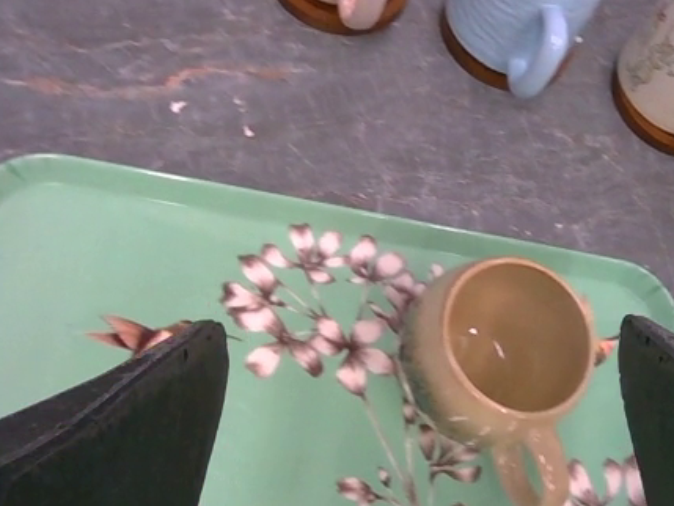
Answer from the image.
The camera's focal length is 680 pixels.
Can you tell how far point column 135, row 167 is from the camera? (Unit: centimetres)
approx. 43.7 centimetres
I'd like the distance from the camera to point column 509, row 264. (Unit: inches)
approx. 13.7 inches
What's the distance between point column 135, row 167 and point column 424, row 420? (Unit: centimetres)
approx. 23.4 centimetres
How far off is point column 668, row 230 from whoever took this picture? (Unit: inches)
approx. 19.1 inches
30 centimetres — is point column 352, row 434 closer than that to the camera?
nope
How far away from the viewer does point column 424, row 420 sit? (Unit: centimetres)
approx. 40.0 centimetres
